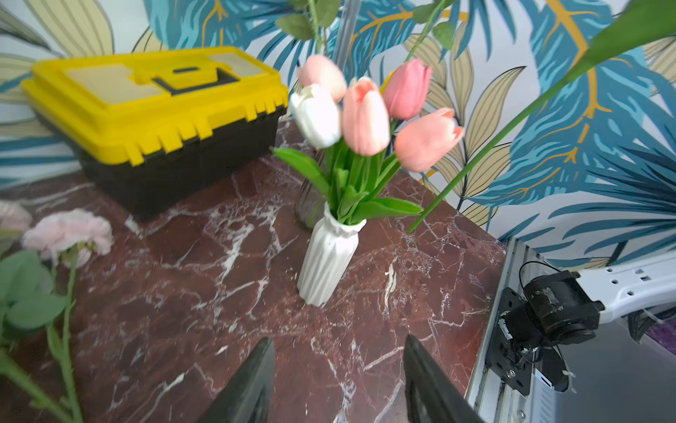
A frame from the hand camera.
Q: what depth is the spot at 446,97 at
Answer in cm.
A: 66.0
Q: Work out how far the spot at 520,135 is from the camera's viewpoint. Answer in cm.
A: 59.1
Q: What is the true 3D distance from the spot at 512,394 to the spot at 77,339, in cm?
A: 61.9
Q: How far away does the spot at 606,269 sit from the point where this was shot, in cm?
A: 35.8
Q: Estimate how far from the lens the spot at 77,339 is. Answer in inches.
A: 11.0
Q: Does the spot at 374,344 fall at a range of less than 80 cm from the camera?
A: yes
